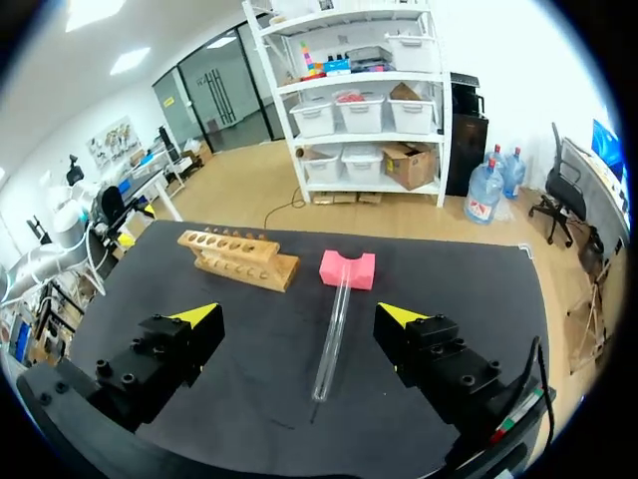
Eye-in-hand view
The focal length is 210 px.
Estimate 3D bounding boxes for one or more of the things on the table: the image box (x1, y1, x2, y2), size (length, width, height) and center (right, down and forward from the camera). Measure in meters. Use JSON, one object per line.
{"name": "pink block", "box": [320, 250, 376, 290], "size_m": [0.080, 0.042, 0.041], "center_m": [0.047, 0.051, 0.327]}
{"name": "wooden test tube rack", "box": [177, 231, 299, 292], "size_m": [0.236, 0.065, 0.086], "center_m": [-0.161, 0.036, 0.364]}

